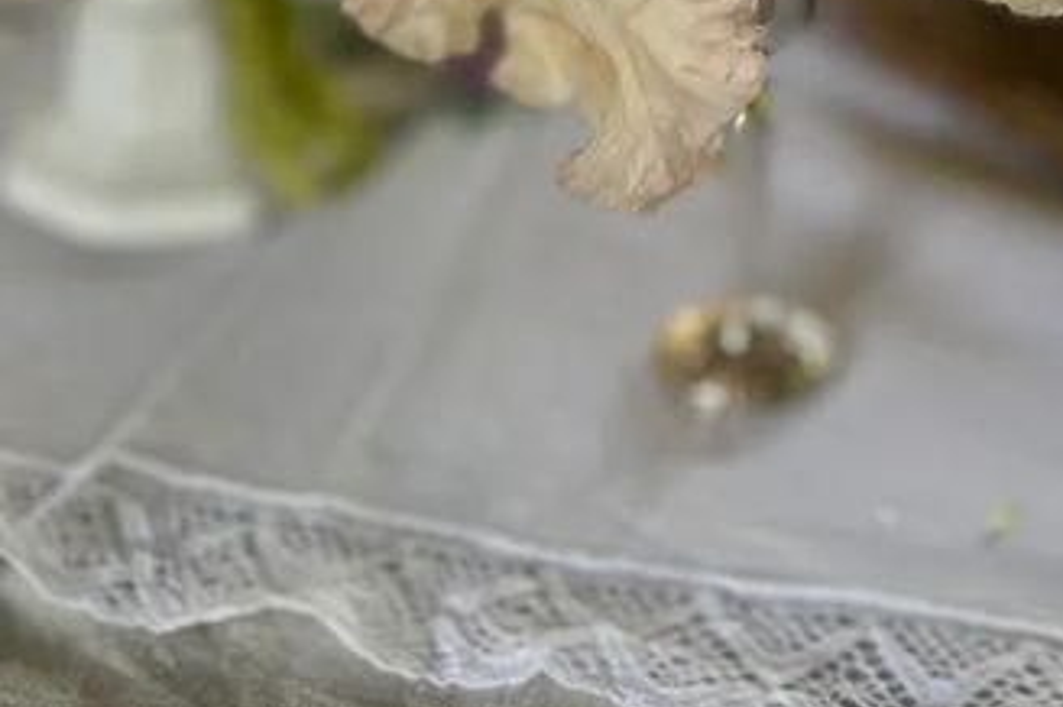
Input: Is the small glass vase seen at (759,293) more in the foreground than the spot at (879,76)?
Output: Yes
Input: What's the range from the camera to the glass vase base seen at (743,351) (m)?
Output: 0.571
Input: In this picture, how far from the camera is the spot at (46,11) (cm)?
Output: 69.8
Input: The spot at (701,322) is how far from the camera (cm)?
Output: 57.8
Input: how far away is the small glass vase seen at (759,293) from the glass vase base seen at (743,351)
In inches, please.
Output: 0.6
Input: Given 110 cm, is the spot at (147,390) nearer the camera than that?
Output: Yes
